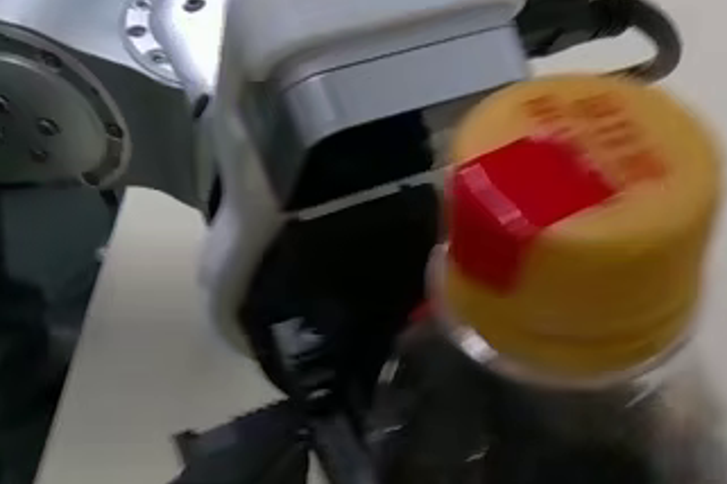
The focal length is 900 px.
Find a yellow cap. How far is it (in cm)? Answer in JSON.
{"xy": [587, 177], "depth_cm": 8.4}
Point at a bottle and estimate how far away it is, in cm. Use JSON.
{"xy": [551, 433], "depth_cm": 10.1}
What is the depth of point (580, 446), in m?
0.102
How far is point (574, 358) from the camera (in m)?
0.091
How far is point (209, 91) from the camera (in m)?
0.215
